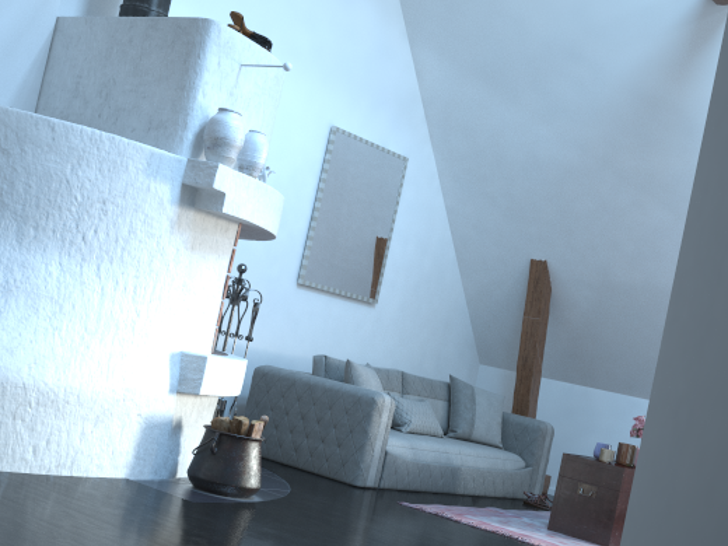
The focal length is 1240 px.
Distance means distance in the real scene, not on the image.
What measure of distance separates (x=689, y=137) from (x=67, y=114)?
4.34m

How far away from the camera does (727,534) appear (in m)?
2.28

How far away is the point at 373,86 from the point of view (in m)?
9.45

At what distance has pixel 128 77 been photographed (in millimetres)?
6434

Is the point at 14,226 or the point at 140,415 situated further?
the point at 140,415

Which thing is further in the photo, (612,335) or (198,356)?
(612,335)

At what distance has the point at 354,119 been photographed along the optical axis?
9327mm

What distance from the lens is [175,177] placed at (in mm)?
6088

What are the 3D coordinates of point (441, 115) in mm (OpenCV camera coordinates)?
(616, -1254, 9910)

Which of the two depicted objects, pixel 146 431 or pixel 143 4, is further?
pixel 143 4

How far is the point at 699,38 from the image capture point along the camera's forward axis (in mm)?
8229

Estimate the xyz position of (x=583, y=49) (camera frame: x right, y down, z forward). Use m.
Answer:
(1.54, -1.57, 8.81)

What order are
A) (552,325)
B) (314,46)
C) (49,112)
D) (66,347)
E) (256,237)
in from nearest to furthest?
(66,347), (49,112), (256,237), (314,46), (552,325)

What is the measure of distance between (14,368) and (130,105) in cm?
167

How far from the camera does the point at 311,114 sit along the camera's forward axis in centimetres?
893

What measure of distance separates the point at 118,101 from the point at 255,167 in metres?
0.81

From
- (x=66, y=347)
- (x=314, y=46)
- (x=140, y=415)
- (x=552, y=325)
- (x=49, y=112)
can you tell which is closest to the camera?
(x=66, y=347)

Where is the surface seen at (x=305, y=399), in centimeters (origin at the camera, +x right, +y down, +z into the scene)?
(-38, 83, 814)

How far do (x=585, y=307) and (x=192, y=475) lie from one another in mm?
4741

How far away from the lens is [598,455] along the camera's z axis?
7.94 meters

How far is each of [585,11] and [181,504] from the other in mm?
4815

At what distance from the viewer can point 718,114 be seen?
277cm

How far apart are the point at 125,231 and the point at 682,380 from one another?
3.76 metres
